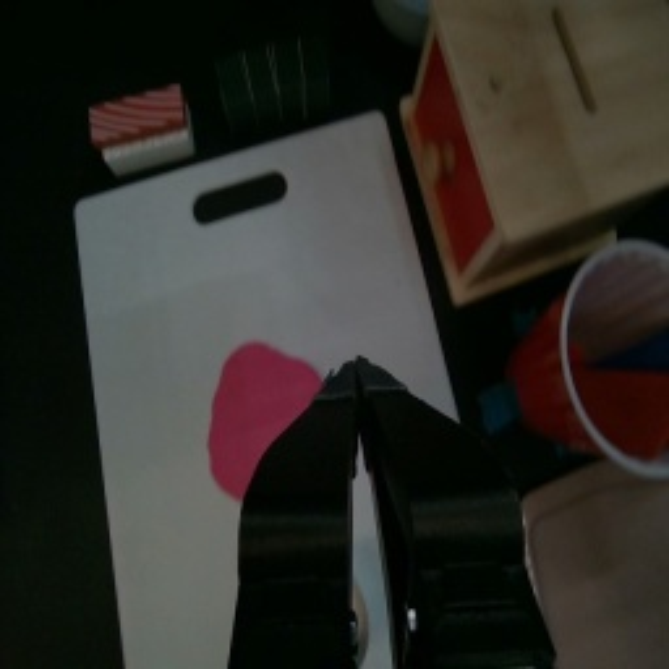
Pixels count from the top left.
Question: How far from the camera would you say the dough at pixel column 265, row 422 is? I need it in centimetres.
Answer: That's 30.3 centimetres.

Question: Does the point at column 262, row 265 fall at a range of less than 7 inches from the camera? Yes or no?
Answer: No

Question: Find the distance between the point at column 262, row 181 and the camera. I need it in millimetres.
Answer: I'd estimate 330 millimetres.

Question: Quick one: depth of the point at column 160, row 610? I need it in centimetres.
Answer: Approximately 27.9 centimetres.

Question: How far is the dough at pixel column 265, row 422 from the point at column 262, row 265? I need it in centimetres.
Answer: 9.1 centimetres or so.

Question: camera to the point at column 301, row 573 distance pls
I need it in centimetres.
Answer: Roughly 7.0 centimetres from the viewpoint.

